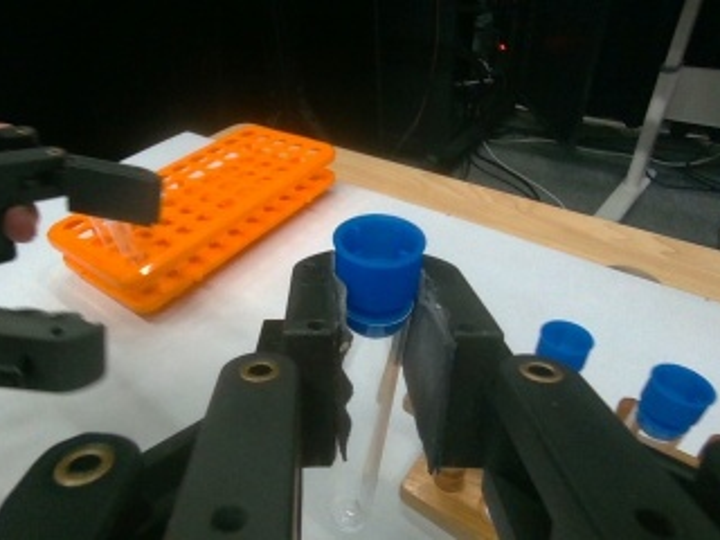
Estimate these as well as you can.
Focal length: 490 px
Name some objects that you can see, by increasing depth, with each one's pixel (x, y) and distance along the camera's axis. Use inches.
- wooden test tube rack: [453, 500]; 9.0 in
- orange test tube rack: [232, 192]; 16.5 in

